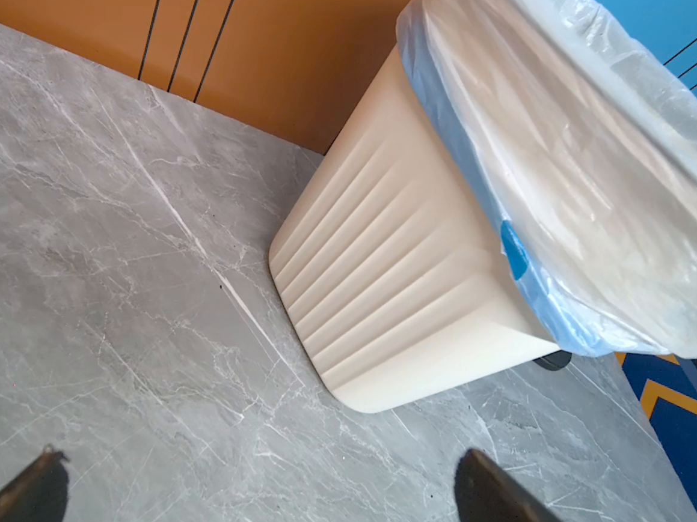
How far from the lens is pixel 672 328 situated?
211 millimetres

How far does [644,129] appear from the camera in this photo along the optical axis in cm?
18.7

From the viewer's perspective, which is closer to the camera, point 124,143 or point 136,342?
point 136,342

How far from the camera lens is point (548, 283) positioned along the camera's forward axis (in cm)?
22.5

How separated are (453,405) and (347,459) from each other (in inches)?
6.44

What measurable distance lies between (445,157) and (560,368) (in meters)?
0.50

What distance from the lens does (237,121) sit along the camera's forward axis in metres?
0.51

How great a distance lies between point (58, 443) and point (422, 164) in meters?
0.29

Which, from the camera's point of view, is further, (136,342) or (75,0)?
(75,0)

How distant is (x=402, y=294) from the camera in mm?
299

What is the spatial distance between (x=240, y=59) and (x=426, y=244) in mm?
341

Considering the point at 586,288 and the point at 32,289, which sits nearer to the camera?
the point at 586,288

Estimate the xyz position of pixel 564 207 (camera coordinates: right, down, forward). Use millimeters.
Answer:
(95, -24, 210)

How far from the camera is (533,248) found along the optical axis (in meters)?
0.22

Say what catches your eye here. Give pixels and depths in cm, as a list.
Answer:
- white ribbed bin (386,291): 30.8 cm

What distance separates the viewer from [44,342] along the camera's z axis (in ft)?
0.85

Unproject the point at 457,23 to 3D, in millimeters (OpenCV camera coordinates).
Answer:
(55, -118, 227)

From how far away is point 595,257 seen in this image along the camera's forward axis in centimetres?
20.8
